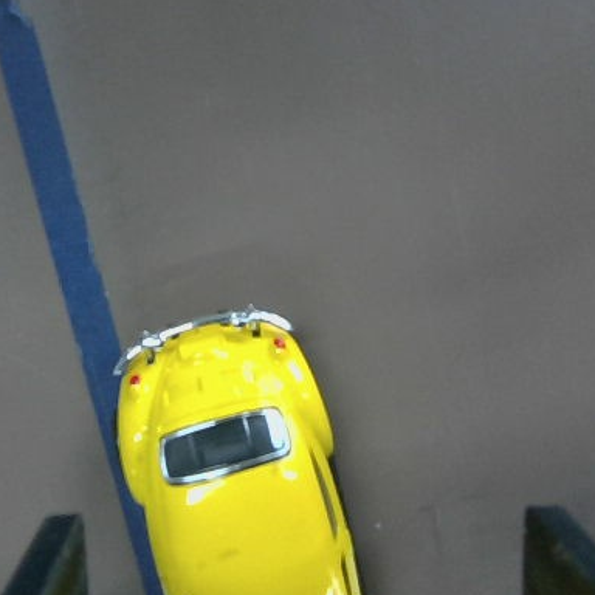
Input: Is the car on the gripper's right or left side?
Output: left
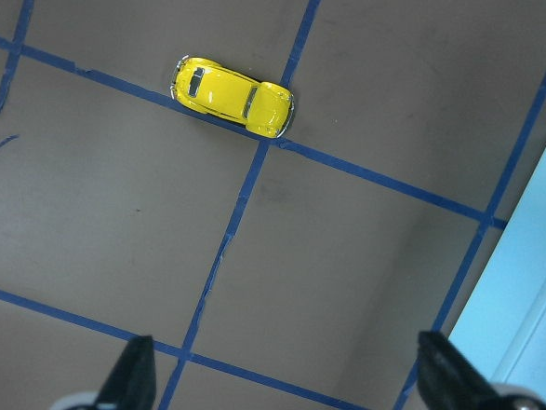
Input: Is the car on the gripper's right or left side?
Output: left
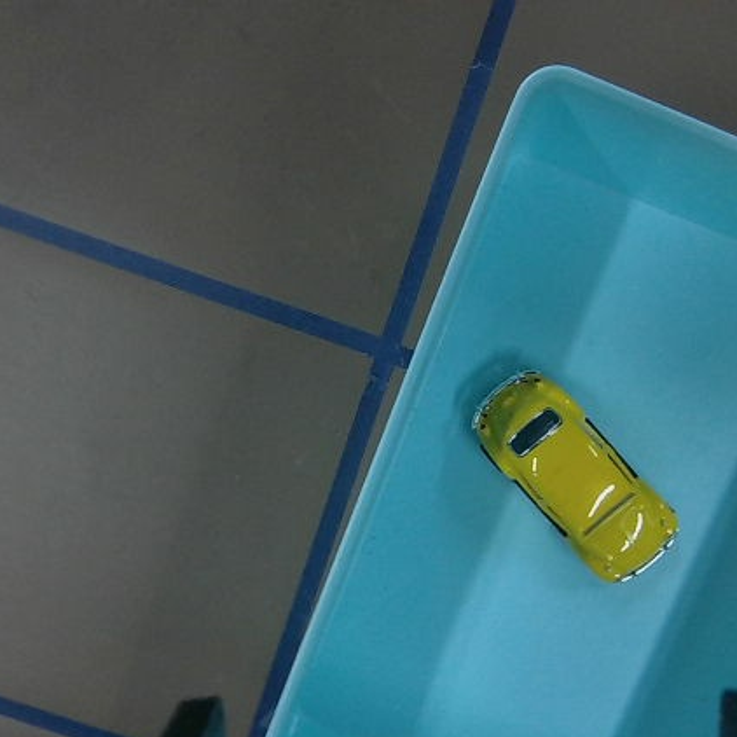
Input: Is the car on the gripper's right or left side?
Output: right
